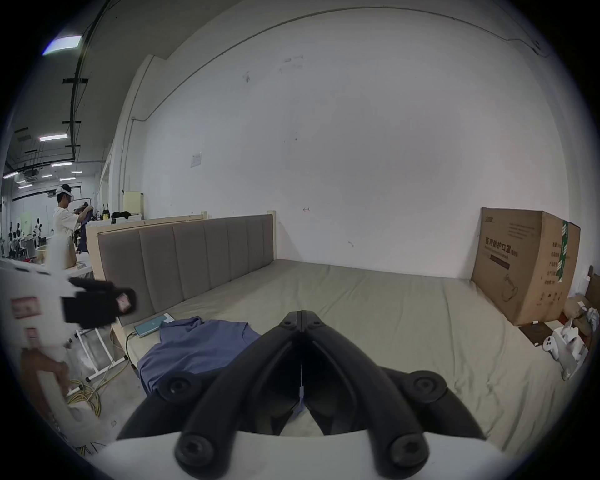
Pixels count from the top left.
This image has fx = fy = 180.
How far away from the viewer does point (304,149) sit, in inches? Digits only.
46.6
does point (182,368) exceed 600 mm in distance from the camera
no
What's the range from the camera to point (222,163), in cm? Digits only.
152.1
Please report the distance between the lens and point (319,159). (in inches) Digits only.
45.5
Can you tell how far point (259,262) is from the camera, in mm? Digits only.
1180
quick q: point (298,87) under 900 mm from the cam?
no
